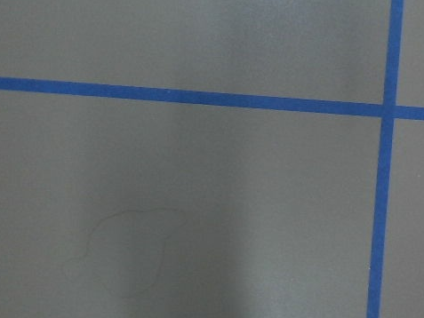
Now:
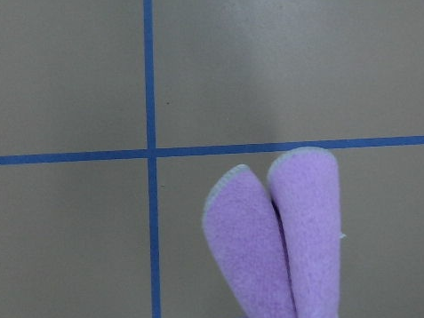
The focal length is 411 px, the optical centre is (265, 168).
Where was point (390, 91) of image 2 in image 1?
[243, 26]
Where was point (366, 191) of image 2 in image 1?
[188, 169]
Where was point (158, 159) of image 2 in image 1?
out of view
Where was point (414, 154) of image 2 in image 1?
[266, 123]
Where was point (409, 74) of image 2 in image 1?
[274, 3]
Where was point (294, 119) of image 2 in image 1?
[96, 50]
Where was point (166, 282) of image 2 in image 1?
out of view
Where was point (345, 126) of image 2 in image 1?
[169, 70]
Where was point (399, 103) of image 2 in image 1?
[254, 45]
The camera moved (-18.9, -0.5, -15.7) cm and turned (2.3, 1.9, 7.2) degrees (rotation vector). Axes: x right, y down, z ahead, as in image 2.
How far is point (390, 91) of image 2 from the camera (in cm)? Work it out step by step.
Same point in image 1: (243, 26)
Lens distortion: small
Corrected for the turn = (243, 26) rotated by (-2.3, -1.9, -7.2) degrees = (213, 48)
Disparity in x = 213 − 390 = -177 px
Pixels from centre = 213 − 265 = -52 px
Depth = (focal length × move right − pixels from centre × move ahead) ÷ disparity = (411 × (-18.9) − (-52) × (-15.7)) ÷ (-177) = (-7767.9 − 816.4) ÷ (-177) = -8584.3 ÷ (-177) = 48.5 cm
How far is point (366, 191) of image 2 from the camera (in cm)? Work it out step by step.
Same point in image 1: (188, 169)
Lens distortion: small
Corrected for the turn = (188, 169) rotated by (-2.3, -1.9, -7.2) degrees = (175, 196)
Disparity in x = 175 − 366 = -191 px
Pixels from centre = 175 − 265 = -90 px
Depth = (focal length × move right − pixels from centre × move ahead) ÷ disparity = (411 × (-18.9) − (-90) × (-15.7)) ÷ (-191) = (-7767.9 − 1413) ÷ (-191) = -9180.9 ÷ (-191) = 48.1 cm
